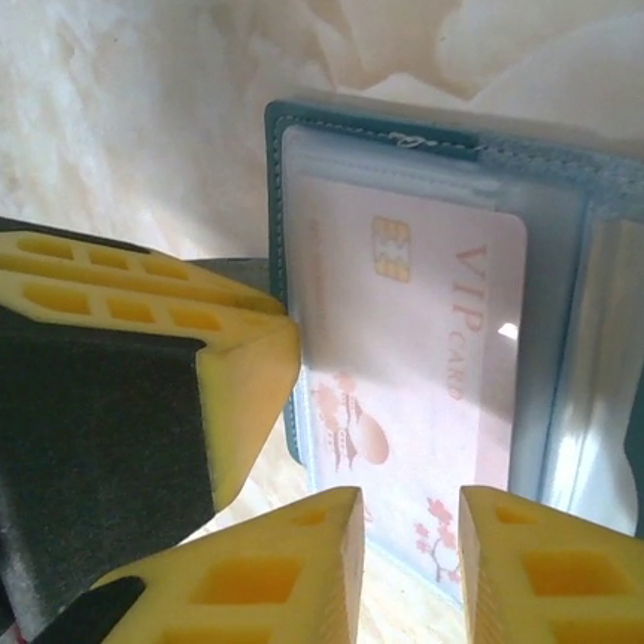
Q: Can you confirm the jaws are lined up with the card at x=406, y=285 to within 5cm? True or false?
A: True.
Q: Determine the axial distance between the fingertips and the card. Measure in cm. No need to be exact.
A: 3
